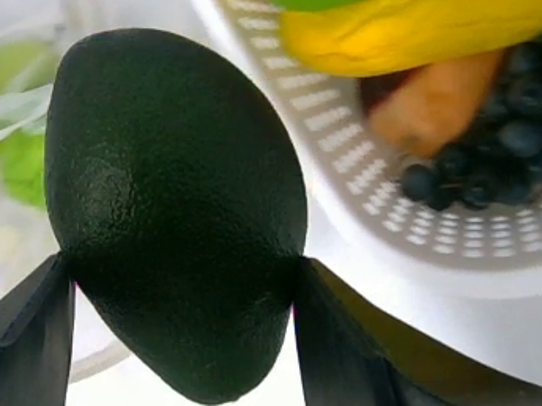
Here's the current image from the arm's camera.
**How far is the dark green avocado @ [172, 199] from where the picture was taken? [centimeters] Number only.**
12.0

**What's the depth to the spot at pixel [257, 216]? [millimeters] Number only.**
127

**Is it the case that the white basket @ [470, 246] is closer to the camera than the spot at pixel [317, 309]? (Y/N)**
N

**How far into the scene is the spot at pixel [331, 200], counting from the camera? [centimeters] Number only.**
26.8

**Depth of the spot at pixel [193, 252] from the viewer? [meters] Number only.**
0.123

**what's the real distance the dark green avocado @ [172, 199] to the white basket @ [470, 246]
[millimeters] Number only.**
186

